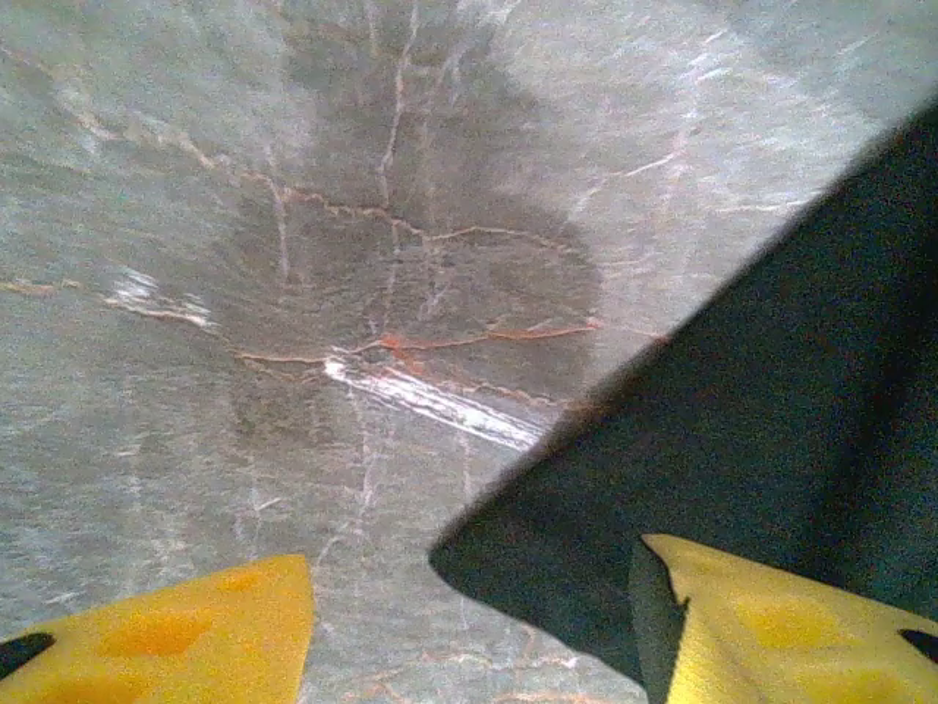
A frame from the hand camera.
Q1. Looking at this frame, how far are the fingertips from the black cloth at [770, 439]? In centimeters, please.
A1. 7.2 cm

